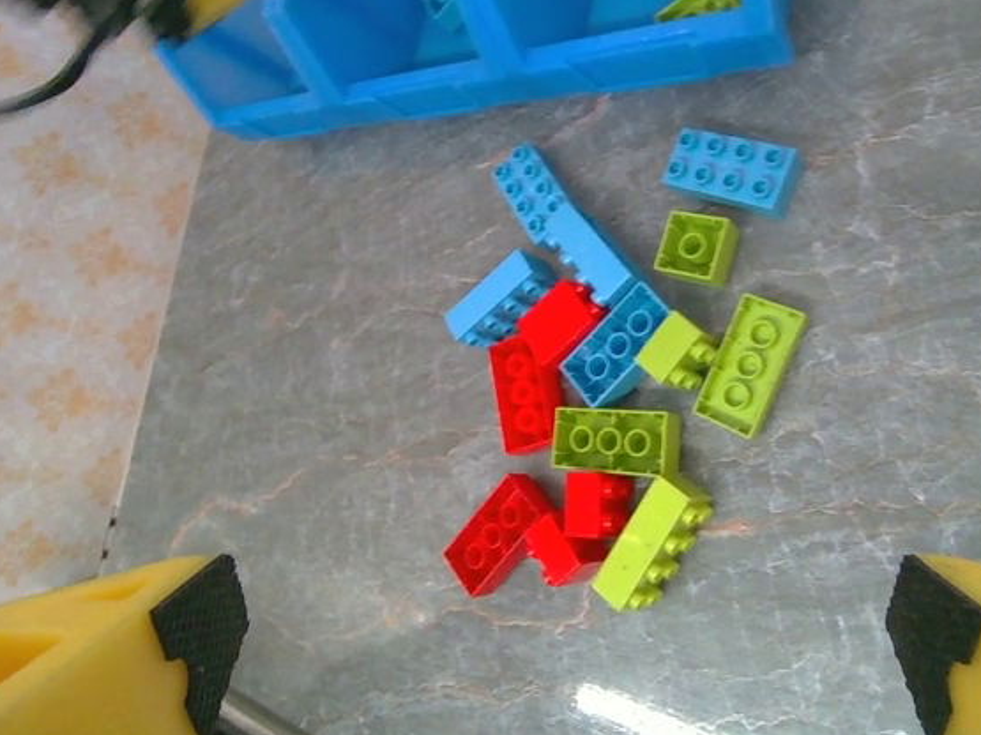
> Which half of the picture (left or right) would you mask so that the small light blue brick at (718, 168) disappears?
right
> If the gripper moved sideways into the small light blue brick at (718, 168), which side of the gripper, right or left, would trail behind the contact, as the camera sees it?
left
> Would the lime green brick at (757, 350) get closer to the centre if the camera's view shifted left?
no
> To get the lime green brick at (757, 350) out of the picture by the shortest sideways route, do I slide it left or right?
right
